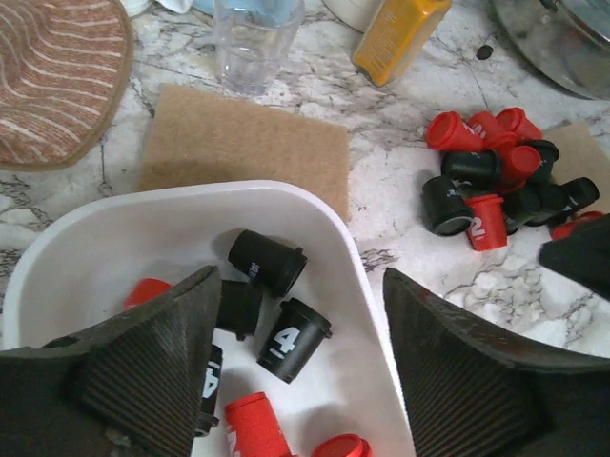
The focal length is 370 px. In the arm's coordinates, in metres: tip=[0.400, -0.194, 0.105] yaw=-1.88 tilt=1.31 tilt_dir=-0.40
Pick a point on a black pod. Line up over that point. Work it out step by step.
Black pod: pixel (299, 330)
Spot straight below the gripper: (258, 308)
Gap right in the image ≈ 0.025 m
Gap up in the image ≈ -0.011 m
Image right, in the arm's axes = (cos(yaw), sin(yaw)) = (cos(-1.88), sin(-1.88)) = (-0.304, -0.953)
Image up, in the arm's axes = (-sin(yaw), cos(yaw)) = (0.953, -0.304)
Move = gap right · image right + gap up · image up = 0.025 · (-0.304, -0.953) + (-0.011) · (0.953, -0.304) = (-0.018, -0.020) m
Target = tip + move = (0.400, -0.194) + (-0.018, -0.020) = (0.382, -0.214) m
Length of the move = √((-0.018)² + (-0.020)²) = 0.027 m
Already lined up (within 0.02 m)? 0.027 ≥ 0.02, so no
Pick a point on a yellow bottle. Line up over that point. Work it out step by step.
Yellow bottle: pixel (403, 24)
Spot straight below the gripper: (258, 308)
Gap right in the image ≈ 0.101 m
Gap up in the image ≈ 0.227 m
Image right, in the arm's axes = (cos(yaw), sin(yaw)) = (cos(-1.88), sin(-1.88)) = (-0.304, -0.953)
Image up, in the arm's axes = (-sin(yaw), cos(yaw)) = (0.953, -0.304)
Move = gap right · image right + gap up · image up = 0.101 · (-0.304, -0.953) + 0.227 · (0.953, -0.304) = (0.186, -0.165) m
Target = tip + move = (0.400, -0.194) + (0.186, -0.165) = (0.586, -0.359) m
Length of the move = √(0.186² + (-0.165)²) = 0.249 m
Already lined up (within 0.02 m)? 0.249 ≥ 0.02, so no
